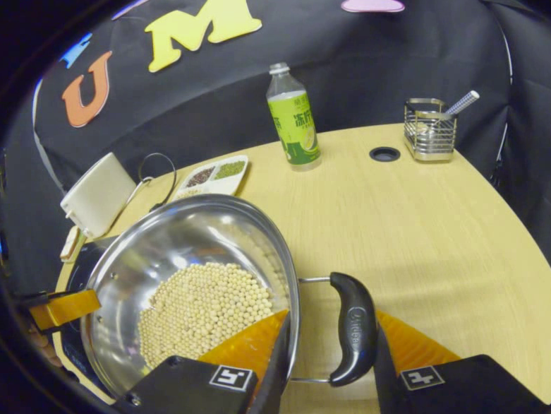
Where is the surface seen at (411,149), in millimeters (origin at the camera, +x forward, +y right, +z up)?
(331, 228, 120)

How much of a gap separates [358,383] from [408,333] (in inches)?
3.86

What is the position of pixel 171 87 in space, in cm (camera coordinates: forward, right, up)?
(54.1, -33.5, 40.5)

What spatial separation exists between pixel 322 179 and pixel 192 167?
387mm

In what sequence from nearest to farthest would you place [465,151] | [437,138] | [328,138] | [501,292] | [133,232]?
1. [501,292]
2. [133,232]
3. [437,138]
4. [328,138]
5. [465,151]

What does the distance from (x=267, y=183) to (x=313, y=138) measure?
0.392ft

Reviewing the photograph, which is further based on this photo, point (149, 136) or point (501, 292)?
point (149, 136)

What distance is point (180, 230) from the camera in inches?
10.18

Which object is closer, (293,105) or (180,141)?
(293,105)

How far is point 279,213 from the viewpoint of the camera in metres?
0.327

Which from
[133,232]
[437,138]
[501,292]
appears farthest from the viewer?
[437,138]

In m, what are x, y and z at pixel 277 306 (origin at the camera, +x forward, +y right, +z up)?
(0.188, -0.002, -0.100)

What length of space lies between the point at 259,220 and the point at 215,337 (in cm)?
13.5

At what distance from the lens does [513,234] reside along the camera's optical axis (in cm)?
15.7

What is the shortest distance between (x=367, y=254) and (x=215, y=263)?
0.573 ft

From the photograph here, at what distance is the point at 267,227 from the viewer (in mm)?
186

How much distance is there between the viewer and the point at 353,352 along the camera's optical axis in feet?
0.276

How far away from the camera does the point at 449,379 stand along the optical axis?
0.125ft

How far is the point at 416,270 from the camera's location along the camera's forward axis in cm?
18.7

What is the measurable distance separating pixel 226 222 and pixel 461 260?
10.04 inches

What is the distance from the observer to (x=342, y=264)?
226 mm

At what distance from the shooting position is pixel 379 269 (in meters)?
0.205

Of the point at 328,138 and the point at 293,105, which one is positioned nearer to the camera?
the point at 293,105
